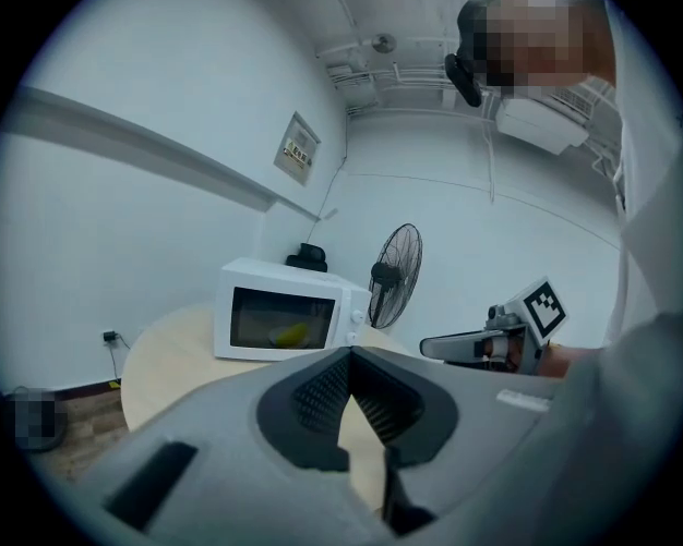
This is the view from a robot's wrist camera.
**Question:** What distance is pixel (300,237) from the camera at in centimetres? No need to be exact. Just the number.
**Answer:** 173

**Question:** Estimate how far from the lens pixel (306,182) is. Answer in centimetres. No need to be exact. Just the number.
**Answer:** 151

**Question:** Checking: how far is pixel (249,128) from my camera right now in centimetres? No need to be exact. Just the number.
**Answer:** 80

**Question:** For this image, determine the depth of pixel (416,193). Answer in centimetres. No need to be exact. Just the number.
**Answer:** 157

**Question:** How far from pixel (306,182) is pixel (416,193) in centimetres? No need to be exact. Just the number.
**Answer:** 116

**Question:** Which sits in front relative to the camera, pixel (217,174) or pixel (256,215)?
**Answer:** pixel (217,174)

